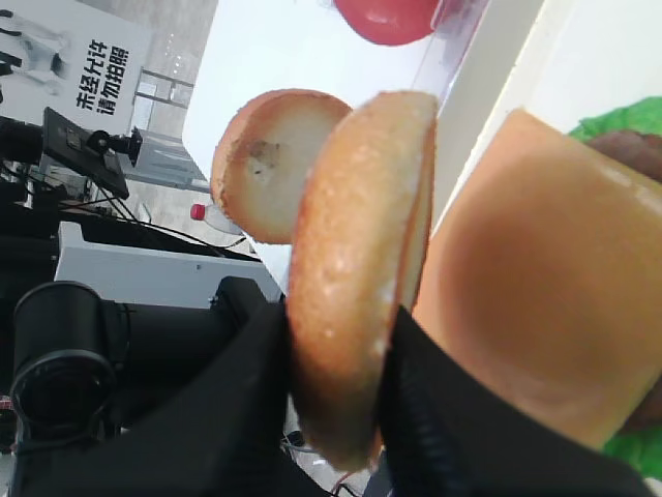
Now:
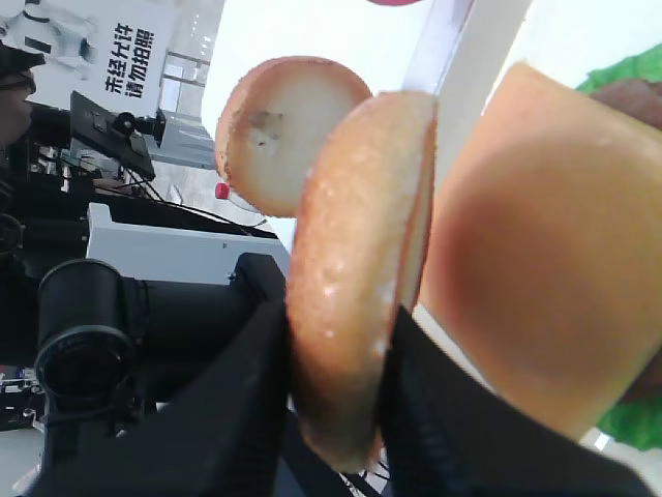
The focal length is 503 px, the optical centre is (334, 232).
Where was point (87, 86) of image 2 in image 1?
[57, 101]
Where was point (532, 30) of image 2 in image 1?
[521, 75]
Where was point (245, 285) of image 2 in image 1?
[228, 309]
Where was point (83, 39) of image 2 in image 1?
[55, 54]
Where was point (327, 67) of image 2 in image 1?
[324, 101]
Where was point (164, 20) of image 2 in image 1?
[139, 38]
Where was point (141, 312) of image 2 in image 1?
[122, 336]
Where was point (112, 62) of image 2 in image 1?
[84, 78]
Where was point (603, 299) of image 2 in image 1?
[602, 335]
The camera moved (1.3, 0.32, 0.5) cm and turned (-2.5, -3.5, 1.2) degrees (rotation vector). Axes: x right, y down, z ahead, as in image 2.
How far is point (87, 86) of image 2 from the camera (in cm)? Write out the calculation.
In image 1: (57, 101)
Lens distortion: small
Without the rotation = (57, 101) rotated by (2.5, 3.5, -1.2) degrees = (90, 87)
Parallax in x = 90 - 87 = 3 px, too small to triangulate
Depth ≈ 235.4 cm
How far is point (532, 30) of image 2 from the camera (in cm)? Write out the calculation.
In image 1: (521, 75)
Lens distortion: small
Without the rotation = (521, 75) rotated by (2.5, 3.5, -1.2) degrees = (556, 42)
Parallax in x = 556 - 532 = 24 px
Pixels from centre = 556 - 334 = 222 px
Depth = (focal length × move right - pixels from centre × move ahead) / parallax = (503 × 1.3 - 222 × 0.5) / 24 = (653.9 - 111) / 24 = 542.9 / 24 = 22.6 cm
